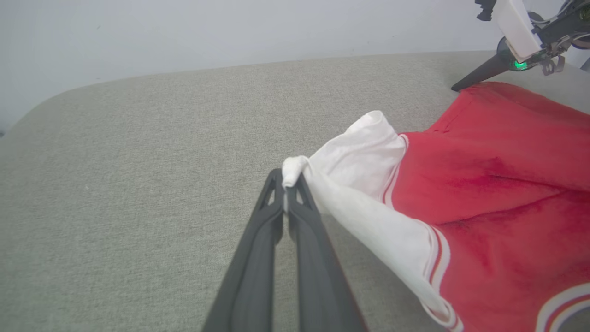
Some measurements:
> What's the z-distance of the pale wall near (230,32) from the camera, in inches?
I'd say 20.0 inches.
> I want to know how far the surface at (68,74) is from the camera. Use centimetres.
It's about 50.9 centimetres away.
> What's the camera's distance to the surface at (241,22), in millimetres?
499 millimetres from the camera.
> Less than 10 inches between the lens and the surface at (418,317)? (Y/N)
Y
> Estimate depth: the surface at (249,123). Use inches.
About 10.8 inches.
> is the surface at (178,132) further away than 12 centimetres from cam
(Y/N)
Y
